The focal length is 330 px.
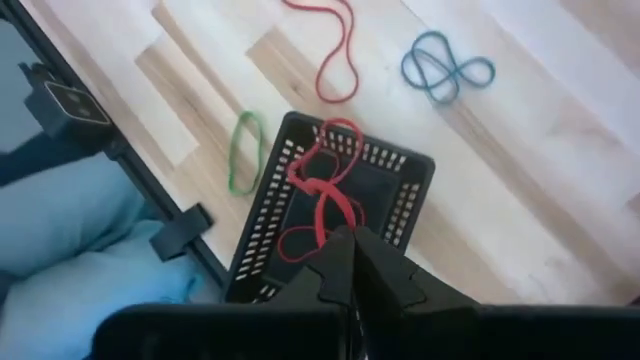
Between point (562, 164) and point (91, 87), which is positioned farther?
point (91, 87)

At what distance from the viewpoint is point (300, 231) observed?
11.28 inches

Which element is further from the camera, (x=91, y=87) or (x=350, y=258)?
(x=91, y=87)

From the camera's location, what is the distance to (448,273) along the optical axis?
271 millimetres

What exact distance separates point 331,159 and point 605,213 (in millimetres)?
223

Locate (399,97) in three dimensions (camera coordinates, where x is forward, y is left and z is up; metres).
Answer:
(0.281, -0.067, 0.073)

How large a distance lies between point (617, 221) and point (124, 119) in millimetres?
440

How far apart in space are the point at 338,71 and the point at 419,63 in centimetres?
7.0

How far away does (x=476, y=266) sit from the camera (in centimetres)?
26.8

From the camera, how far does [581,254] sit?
0.258 metres

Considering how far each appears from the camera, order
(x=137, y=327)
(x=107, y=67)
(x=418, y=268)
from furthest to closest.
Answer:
1. (x=107, y=67)
2. (x=418, y=268)
3. (x=137, y=327)

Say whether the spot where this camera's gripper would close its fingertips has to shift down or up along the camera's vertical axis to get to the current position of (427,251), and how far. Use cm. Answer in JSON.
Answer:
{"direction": "down", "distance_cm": 3.9}

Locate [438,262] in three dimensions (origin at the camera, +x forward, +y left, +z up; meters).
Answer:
(0.272, -0.098, -0.067)

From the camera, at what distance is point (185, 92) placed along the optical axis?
0.308 m

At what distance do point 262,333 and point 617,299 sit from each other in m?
0.331

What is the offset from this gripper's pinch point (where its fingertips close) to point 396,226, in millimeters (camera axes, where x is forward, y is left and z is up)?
(145, -48, -16)

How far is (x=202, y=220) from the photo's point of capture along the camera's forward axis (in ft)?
0.969

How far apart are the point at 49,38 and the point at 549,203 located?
1.628 ft

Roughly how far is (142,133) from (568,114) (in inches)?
14.84

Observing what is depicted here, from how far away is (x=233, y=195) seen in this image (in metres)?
0.298

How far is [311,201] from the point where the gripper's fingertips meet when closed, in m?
0.177

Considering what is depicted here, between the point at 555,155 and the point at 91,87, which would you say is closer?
the point at 555,155

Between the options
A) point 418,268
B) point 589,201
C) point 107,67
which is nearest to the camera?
point 418,268

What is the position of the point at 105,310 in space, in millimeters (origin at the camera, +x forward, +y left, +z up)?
(543, 364, -215)

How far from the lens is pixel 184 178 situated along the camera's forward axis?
30.6 cm

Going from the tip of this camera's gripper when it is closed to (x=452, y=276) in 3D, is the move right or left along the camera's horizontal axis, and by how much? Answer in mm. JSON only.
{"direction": "right", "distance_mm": 99}

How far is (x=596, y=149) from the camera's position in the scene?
25.8cm
